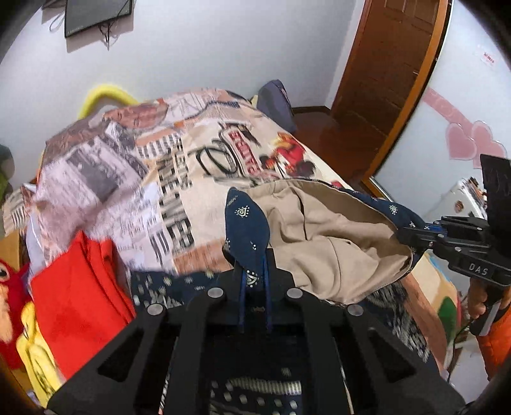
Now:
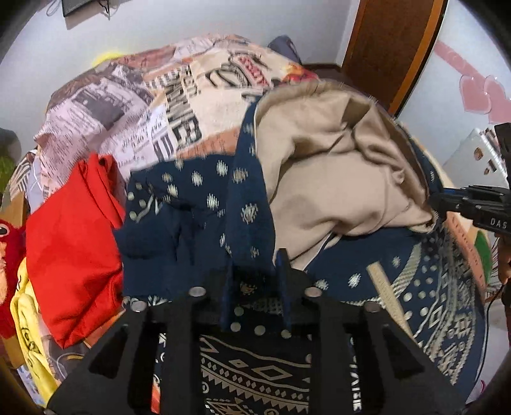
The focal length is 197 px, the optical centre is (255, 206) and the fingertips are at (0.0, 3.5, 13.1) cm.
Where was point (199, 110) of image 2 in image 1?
[190, 212]
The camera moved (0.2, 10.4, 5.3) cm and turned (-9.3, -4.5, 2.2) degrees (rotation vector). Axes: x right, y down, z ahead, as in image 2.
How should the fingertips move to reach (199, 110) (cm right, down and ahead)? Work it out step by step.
In image 1: (190, 212)
Lens distortion: too large to triangulate
Depth by eye ≈ 25.8 cm
Right of the camera ≈ -8.4 cm
Down from the camera ≈ -14.2 cm
Offset = (right, down, depth) - fingertips = (-8.4, -14.2, 25.8) - (0.0, 3.5, 13.1) = (-8.4, -17.7, 12.7) cm
Would closing now pinch that exact spot? no
